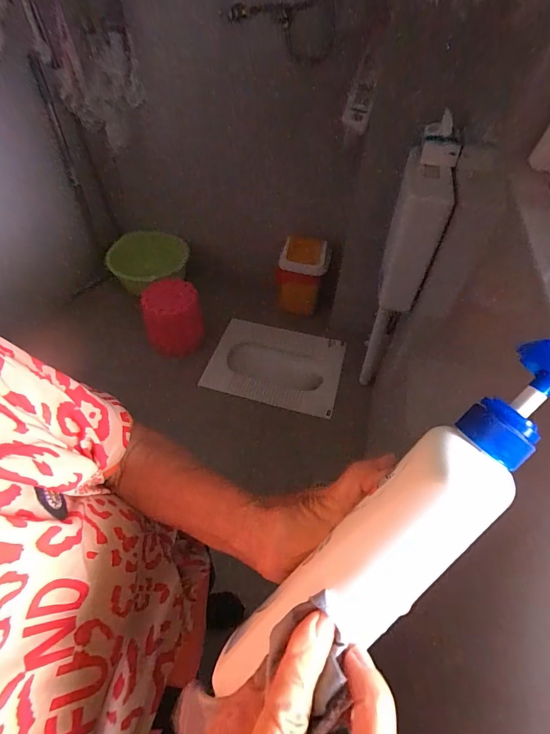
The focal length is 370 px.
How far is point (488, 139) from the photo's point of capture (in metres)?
0.977

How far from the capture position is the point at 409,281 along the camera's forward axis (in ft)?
3.806

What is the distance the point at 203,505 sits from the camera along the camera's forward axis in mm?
282

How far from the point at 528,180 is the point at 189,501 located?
66.6 centimetres

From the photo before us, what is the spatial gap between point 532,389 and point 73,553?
0.979ft

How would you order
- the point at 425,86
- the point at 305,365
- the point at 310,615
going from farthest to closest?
the point at 305,365
the point at 425,86
the point at 310,615

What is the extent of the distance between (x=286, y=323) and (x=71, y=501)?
5.311 ft

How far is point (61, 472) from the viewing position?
0.818 ft

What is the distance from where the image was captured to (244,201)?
1.420m

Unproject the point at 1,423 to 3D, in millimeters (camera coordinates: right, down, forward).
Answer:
(-167, 34, 224)

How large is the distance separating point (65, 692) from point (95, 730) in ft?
0.149

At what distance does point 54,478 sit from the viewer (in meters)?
0.245

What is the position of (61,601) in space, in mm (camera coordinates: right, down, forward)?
(-142, 156, 244)

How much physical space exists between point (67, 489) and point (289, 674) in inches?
7.51

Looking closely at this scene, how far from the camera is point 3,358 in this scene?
0.762 feet

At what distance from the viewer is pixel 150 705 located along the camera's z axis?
319 millimetres

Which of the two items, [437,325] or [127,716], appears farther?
[437,325]

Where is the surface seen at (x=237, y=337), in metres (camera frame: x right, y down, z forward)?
(-0.185, -0.144, 1.785)

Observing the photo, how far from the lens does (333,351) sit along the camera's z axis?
1.707 m

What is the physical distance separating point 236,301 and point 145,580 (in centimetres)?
164.3

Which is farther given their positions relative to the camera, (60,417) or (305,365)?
(305,365)

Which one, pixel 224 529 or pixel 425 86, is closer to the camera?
pixel 224 529

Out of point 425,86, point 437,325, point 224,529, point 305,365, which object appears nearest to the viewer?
point 224,529
